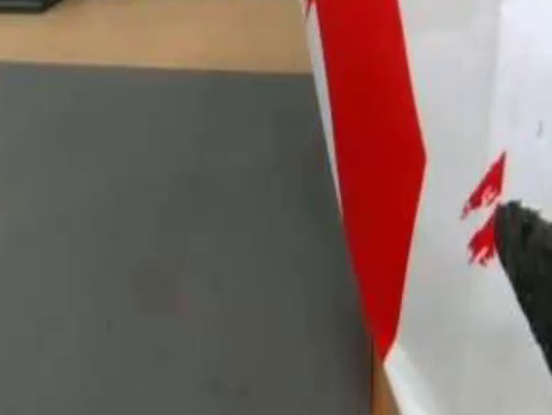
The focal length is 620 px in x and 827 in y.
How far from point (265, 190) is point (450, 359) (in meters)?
0.181

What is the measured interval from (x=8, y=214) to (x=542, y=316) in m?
0.307

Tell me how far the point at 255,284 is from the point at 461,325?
0.120 m

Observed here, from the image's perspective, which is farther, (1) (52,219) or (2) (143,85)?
(2) (143,85)

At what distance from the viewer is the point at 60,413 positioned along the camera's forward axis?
236mm

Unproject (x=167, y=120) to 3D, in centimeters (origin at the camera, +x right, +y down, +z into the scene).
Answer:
(-8.3, -4.9, 45.9)

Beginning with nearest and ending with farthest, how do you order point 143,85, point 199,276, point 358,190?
point 358,190, point 199,276, point 143,85

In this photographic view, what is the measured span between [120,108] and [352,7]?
30.9cm

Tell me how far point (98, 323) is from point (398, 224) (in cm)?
14.2

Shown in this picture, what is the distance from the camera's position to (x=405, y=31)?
190mm

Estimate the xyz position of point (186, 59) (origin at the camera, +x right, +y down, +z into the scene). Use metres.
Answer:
(-0.085, -0.104, 0.576)

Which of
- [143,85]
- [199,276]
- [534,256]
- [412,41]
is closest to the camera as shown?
[534,256]

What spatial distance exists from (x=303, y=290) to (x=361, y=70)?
11.8 cm

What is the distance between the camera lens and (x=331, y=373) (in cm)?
26.3

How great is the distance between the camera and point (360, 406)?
252 millimetres

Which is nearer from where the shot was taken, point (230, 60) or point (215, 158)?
point (215, 158)

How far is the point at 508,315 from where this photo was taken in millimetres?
201

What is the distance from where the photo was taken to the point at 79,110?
474 millimetres

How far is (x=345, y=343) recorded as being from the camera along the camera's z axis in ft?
0.913

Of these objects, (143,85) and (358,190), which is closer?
(358,190)

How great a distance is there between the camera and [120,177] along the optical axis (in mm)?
388

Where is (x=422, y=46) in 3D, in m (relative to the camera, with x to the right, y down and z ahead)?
(0.042, -0.035, 0.187)

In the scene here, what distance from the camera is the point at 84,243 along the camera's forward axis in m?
0.329
